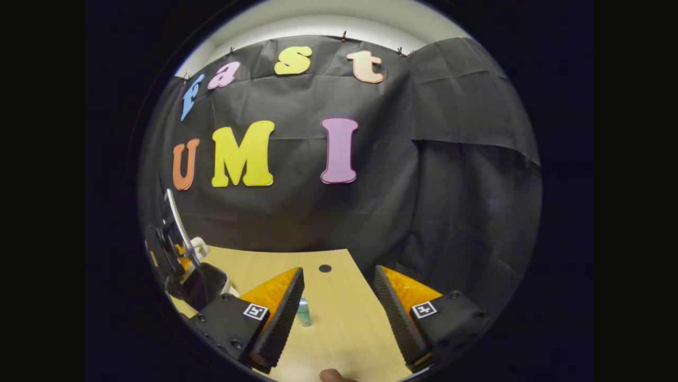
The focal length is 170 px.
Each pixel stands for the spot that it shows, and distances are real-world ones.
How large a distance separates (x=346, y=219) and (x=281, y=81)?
82.9cm

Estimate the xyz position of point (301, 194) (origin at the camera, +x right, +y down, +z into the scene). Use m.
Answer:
(-0.153, -0.060, 0.740)

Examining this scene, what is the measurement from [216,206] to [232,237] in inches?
7.36

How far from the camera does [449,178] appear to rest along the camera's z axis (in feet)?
2.269

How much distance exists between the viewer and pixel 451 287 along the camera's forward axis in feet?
2.145

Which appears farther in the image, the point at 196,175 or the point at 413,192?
the point at 413,192

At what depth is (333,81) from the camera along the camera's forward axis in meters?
0.628

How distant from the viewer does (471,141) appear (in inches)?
21.23

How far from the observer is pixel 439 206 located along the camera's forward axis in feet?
2.471

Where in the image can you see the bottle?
(303, 311)

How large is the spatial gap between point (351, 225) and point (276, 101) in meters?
0.759

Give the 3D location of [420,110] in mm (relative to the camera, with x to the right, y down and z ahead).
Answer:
(451, -585, 720)

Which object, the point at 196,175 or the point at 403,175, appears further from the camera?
the point at 403,175

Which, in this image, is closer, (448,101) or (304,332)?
(304,332)

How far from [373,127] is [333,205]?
454 millimetres

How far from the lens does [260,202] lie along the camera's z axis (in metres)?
0.715

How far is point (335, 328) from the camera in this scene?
15.86 inches

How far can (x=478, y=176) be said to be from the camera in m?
0.556
